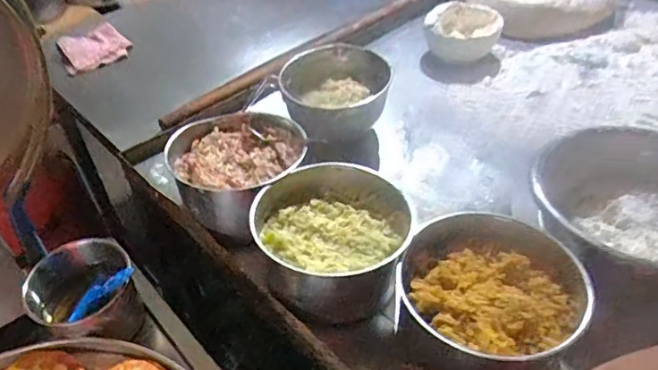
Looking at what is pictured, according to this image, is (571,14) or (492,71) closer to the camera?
(492,71)

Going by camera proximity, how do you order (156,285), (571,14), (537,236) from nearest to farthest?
(537,236), (156,285), (571,14)

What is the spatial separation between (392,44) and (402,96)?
0.580 feet

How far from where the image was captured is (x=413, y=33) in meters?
1.229

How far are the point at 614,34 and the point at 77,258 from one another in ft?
4.227

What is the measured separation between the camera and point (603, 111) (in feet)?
3.508

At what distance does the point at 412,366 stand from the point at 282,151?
39.0 cm

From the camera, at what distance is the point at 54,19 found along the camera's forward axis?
2.353 metres

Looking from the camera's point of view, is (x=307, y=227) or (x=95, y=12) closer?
(x=307, y=227)

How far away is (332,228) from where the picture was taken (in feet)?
2.383

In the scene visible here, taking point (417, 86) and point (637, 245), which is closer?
point (637, 245)

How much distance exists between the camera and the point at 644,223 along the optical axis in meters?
0.790

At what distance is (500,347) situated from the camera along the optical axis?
0.604 metres

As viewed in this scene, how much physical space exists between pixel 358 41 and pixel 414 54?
6.63 inches

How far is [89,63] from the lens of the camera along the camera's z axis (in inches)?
47.73

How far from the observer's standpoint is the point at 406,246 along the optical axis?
2.183 ft

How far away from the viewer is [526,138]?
3.336 feet

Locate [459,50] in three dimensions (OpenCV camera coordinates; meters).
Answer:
(0.281, -0.291, 1.189)

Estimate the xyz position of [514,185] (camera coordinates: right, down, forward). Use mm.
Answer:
(338, 4, 993)

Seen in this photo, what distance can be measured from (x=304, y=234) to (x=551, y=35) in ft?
3.104

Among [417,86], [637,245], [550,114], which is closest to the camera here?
[637,245]

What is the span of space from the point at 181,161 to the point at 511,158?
59.5 centimetres

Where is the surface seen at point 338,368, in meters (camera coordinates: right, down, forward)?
(0.010, 0.226, 0.621)
